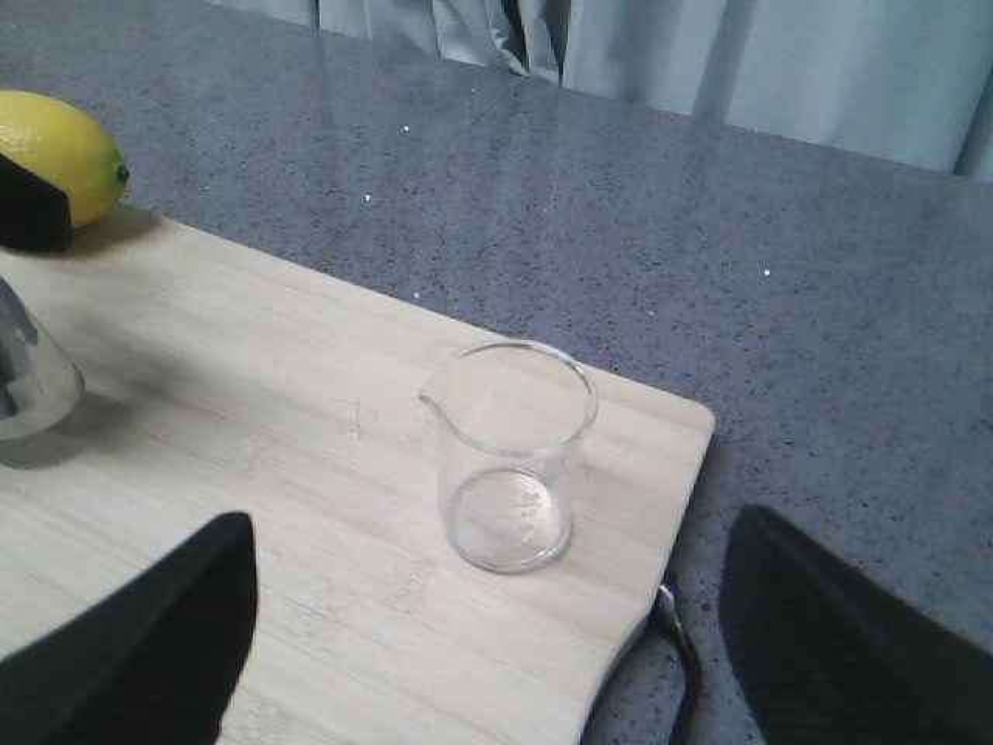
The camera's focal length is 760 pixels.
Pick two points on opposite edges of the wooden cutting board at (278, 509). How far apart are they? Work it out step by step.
True span: about 21.7 cm
Endpoints: (50, 431), (632, 632)
Apparent span = sqrt((632 - 50)^2 + (632 - 431)^2) = 616 px
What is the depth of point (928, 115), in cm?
52.3
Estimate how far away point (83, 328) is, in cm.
32.2
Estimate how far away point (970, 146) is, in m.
0.535
